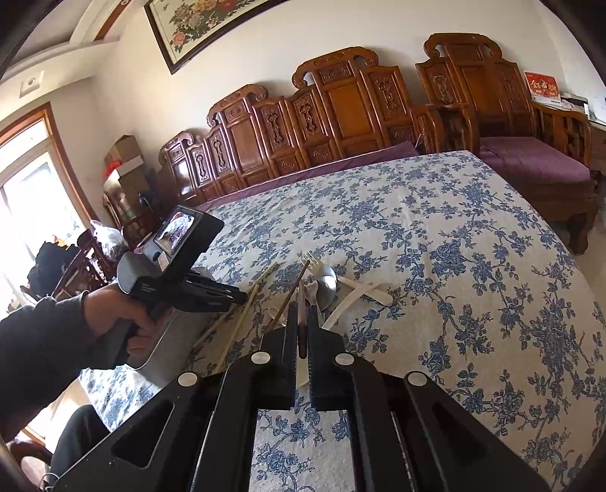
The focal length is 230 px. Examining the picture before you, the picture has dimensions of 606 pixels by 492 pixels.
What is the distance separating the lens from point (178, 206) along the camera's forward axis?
0.881ft

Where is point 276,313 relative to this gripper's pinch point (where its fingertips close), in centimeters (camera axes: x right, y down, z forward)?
(-3.4, 4.0, 16.8)

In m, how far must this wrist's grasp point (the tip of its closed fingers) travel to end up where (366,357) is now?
0.11

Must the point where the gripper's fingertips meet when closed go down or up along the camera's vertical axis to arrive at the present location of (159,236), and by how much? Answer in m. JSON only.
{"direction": "up", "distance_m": 0.059}

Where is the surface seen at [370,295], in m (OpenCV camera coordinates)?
(0.078, 0.045, 0.253)

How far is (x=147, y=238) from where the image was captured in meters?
1.57

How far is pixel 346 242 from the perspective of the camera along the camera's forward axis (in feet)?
1.21

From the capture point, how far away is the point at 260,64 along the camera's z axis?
110.4 cm

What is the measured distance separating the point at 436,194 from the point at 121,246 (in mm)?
2174

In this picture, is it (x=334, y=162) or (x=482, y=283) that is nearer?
(x=482, y=283)

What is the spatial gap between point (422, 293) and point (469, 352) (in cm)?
9.0

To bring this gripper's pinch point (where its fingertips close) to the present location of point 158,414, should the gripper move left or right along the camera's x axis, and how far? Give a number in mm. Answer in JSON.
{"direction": "left", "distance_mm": 44}

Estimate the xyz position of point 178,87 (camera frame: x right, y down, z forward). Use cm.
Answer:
(-97.8, -133.2, 129.7)

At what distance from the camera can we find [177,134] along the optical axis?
1.54 m

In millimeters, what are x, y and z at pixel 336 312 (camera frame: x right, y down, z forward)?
(40, 65, 256)

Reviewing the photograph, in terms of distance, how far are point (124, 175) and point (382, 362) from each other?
2.33 meters

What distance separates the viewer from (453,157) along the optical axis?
0.49 meters

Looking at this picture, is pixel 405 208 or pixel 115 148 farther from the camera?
pixel 115 148

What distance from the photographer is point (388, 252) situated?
1.022 ft

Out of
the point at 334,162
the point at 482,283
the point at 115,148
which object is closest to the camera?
the point at 482,283

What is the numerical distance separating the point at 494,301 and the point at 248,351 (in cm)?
28.8

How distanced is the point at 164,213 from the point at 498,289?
2257 millimetres

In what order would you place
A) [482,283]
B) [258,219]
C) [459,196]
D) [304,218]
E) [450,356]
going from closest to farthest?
[450,356] → [482,283] → [459,196] → [304,218] → [258,219]

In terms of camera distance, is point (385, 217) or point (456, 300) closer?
point (456, 300)

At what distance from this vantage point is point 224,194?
164.2 cm

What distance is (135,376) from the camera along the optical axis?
27.8 centimetres

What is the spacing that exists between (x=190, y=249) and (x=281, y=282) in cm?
16.4
